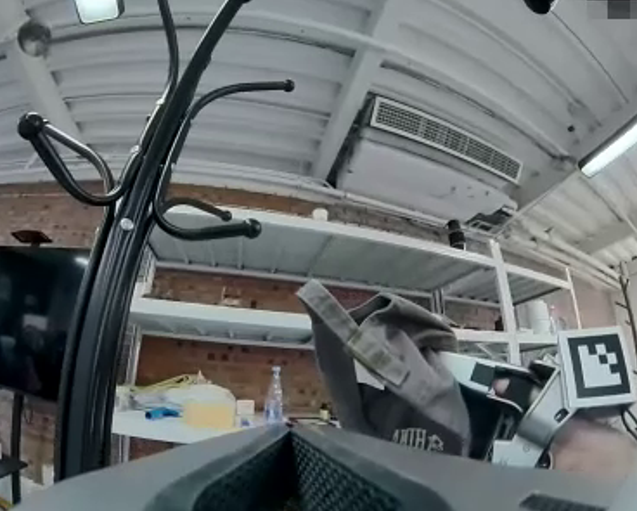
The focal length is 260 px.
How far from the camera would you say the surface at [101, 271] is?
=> roughly 191 millimeters
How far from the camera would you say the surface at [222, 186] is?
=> roughly 1845 millimeters
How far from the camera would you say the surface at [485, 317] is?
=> roughly 2059 millimeters
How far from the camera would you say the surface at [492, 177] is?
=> roughly 1858 millimeters
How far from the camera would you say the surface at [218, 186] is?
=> roughly 1841 millimeters
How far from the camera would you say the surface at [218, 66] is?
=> roughly 1388 millimeters
